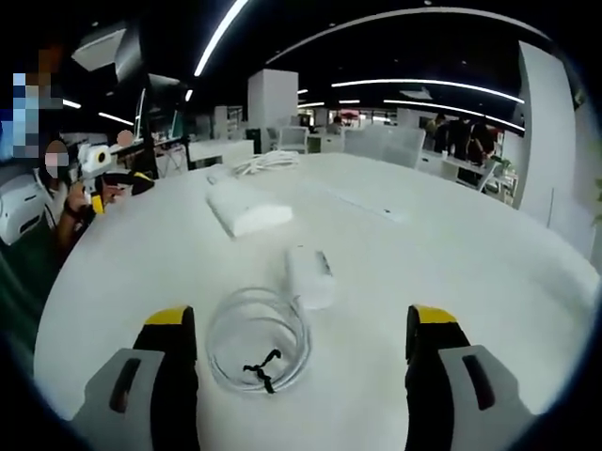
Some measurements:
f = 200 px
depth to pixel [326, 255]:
23.3 centimeters.
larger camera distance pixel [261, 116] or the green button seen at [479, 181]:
Not in the image.
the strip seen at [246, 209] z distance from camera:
27.2 centimeters.
